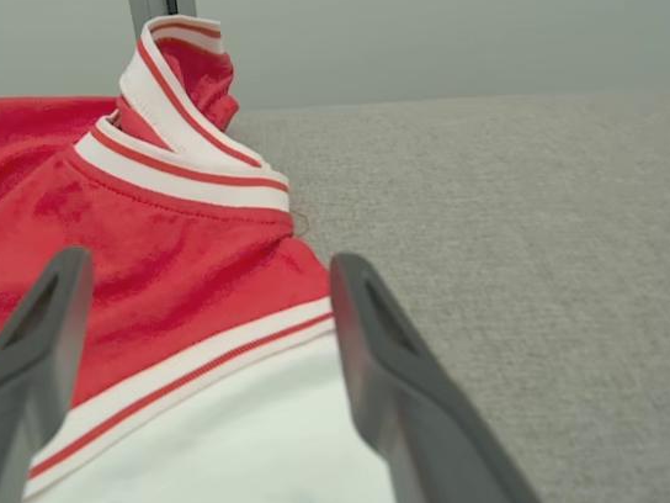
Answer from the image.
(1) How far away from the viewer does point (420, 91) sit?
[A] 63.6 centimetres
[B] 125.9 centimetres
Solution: A
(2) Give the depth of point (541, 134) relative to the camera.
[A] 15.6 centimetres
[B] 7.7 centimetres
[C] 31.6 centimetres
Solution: C
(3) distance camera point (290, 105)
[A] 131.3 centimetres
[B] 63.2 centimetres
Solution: B
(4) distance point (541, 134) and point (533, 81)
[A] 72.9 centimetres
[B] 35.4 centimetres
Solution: B
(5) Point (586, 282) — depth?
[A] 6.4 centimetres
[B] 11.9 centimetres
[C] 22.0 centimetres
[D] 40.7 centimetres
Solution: C
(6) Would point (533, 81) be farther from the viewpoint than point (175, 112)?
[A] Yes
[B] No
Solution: A
